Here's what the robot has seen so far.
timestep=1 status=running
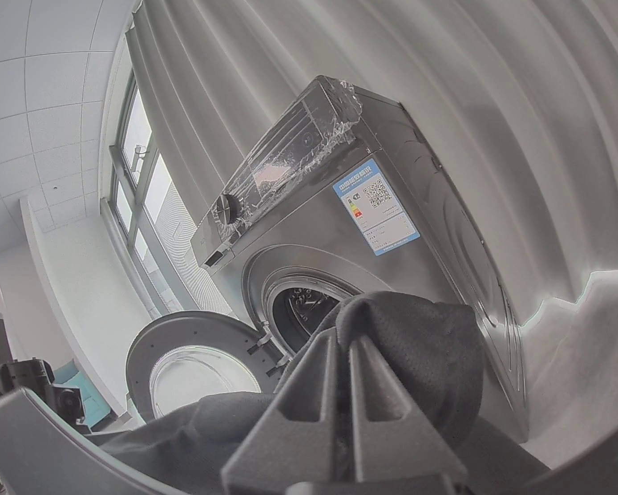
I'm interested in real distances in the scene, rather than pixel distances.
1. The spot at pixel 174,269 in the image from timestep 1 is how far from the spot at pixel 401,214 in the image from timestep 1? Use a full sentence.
The actual distance between the spot at pixel 401,214 in the image from timestep 1 and the spot at pixel 174,269 in the image from timestep 1 is close to 282.7 cm.
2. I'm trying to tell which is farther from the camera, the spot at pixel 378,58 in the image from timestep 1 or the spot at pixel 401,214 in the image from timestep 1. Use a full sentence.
Of the two, the spot at pixel 378,58 in the image from timestep 1 and the spot at pixel 401,214 in the image from timestep 1, the farther is the spot at pixel 378,58 in the image from timestep 1.
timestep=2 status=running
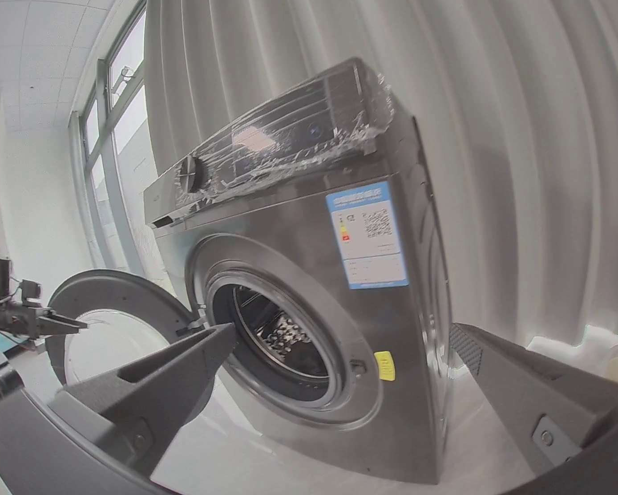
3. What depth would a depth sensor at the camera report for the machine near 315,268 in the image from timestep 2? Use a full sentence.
The machine near 315,268 in the image from timestep 2 is at a depth of 28.1 cm.
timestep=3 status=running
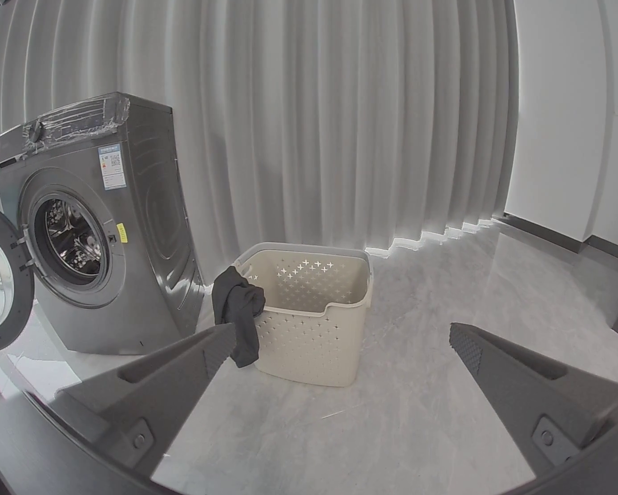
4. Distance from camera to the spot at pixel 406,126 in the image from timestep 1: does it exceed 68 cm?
No.
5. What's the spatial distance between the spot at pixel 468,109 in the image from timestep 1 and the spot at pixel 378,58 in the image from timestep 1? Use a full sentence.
As the crow flies, the spot at pixel 468,109 in the image from timestep 1 to the spot at pixel 378,58 in the image from timestep 1 is 29.7 cm.
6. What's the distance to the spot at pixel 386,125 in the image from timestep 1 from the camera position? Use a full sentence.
The spot at pixel 386,125 in the image from timestep 1 sits 31.5 cm from the camera.
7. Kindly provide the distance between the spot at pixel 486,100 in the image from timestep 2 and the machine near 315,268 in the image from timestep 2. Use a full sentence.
The 3D distance between the spot at pixel 486,100 in the image from timestep 2 and the machine near 315,268 in the image from timestep 2 comes to 57.4 cm.
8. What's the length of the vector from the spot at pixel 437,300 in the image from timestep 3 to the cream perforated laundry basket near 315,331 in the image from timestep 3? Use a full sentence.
The spot at pixel 437,300 in the image from timestep 3 and the cream perforated laundry basket near 315,331 in the image from timestep 3 sit about 66.3 cm from each other.
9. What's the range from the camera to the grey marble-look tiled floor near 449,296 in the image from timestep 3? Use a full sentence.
The camera depth at the grey marble-look tiled floor near 449,296 in the image from timestep 3 is 93.0 cm.
